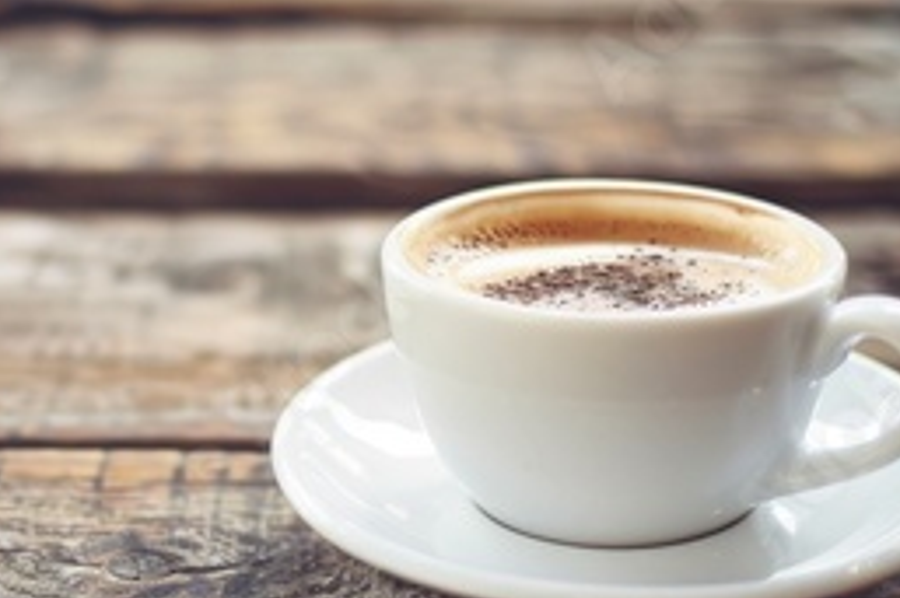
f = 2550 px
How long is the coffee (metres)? 0.094
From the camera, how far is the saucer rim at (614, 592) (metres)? 0.491
